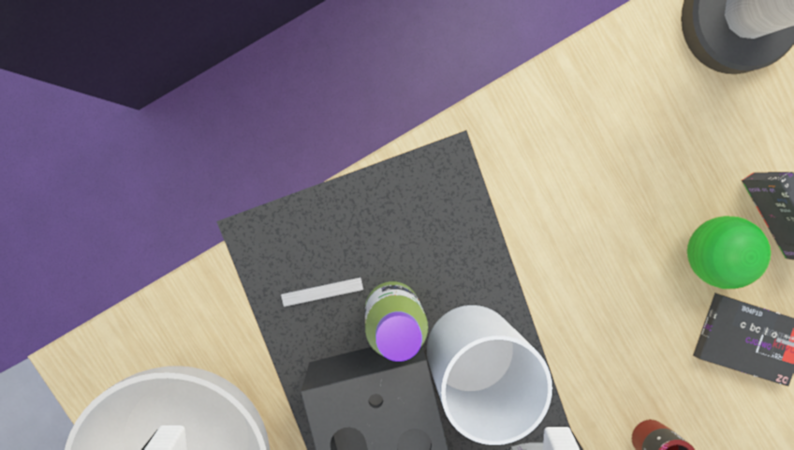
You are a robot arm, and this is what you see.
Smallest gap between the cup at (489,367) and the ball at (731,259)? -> 147 mm.
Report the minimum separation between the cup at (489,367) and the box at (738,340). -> 150 mm.
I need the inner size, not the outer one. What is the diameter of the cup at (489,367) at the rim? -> 69 mm.
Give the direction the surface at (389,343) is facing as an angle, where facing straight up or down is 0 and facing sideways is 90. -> 0°.
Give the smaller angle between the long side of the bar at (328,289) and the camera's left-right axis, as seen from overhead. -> 12°.
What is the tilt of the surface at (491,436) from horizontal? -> 89°.
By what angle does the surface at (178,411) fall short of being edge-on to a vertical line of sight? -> 90°.
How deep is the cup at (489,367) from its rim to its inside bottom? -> 92 mm.
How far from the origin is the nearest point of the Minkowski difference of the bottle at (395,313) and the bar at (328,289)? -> 7 mm.
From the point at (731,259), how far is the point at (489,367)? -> 199 mm.
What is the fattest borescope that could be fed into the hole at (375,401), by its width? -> 10 mm.
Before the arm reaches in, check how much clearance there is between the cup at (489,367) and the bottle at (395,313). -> 14 mm.
